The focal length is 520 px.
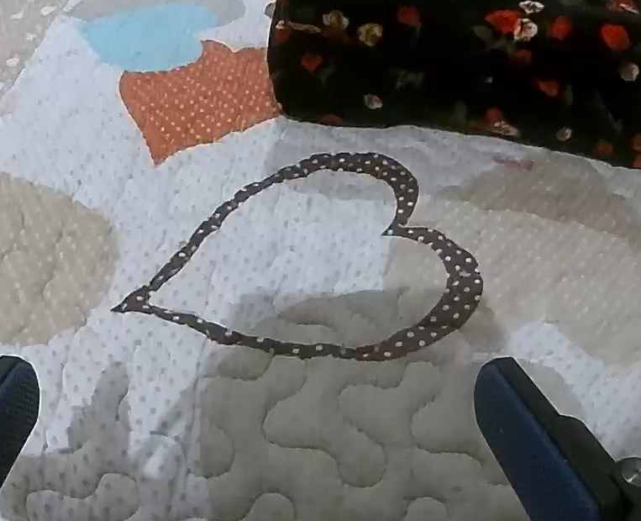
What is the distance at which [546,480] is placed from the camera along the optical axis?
0.265 ft

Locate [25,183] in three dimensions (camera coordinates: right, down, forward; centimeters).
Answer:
(-13.4, -3.3, 20.6)

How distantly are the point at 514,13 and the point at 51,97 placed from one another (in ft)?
0.79

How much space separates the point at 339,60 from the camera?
0.22m

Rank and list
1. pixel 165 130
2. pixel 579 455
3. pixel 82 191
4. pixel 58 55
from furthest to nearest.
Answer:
pixel 58 55 → pixel 165 130 → pixel 82 191 → pixel 579 455

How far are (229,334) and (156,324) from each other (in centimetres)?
2.5

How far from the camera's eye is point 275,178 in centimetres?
21.8

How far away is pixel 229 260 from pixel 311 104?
90 millimetres

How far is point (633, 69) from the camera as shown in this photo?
0.632ft

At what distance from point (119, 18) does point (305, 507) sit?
31.0 centimetres

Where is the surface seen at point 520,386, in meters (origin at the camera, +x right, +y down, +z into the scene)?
(0.042, 0.027, 0.100)

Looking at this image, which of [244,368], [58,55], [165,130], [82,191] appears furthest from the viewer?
[58,55]

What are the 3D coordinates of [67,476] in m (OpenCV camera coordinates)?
(-0.073, 0.067, 0.132)

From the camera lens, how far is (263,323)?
0.569ft

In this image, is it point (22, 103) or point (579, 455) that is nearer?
point (579, 455)

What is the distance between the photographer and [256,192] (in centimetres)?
21.1

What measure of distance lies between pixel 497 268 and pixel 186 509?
0.455ft

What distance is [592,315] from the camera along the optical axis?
7.03 inches

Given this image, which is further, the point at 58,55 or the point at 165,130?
the point at 58,55

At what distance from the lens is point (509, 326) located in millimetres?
176

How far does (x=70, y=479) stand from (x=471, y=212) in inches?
7.02

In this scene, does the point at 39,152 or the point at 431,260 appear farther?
the point at 39,152

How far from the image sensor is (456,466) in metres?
0.14
